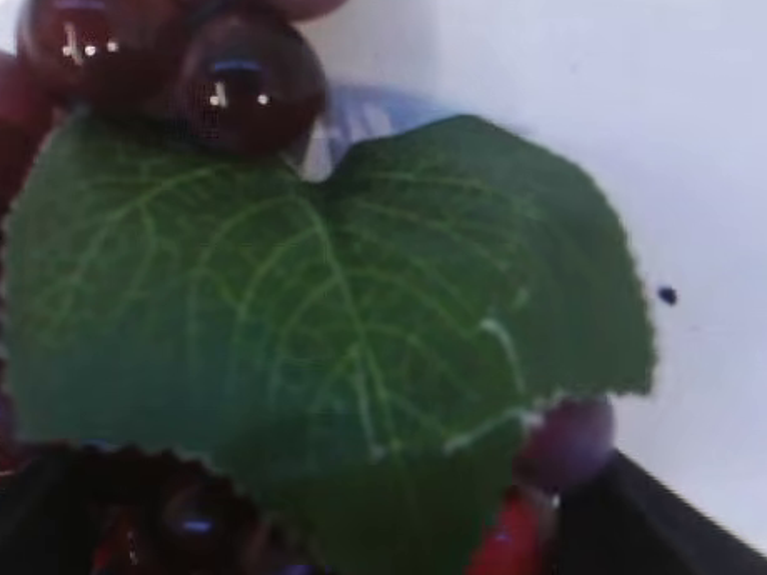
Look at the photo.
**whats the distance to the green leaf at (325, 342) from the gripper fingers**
~0.047 meters

